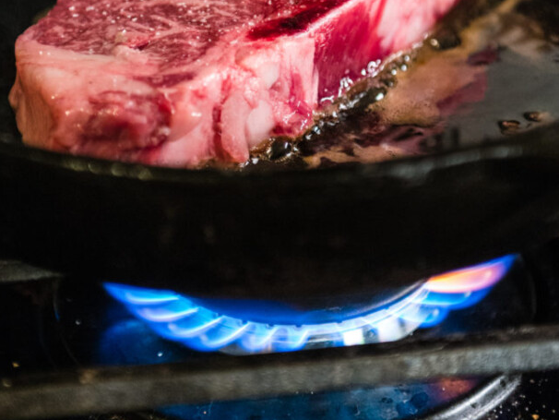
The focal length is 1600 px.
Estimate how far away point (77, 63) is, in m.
0.558
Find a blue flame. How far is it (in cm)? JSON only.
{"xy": [314, 331], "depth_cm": 56.0}
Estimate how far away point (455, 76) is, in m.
0.622
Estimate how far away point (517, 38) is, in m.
0.646
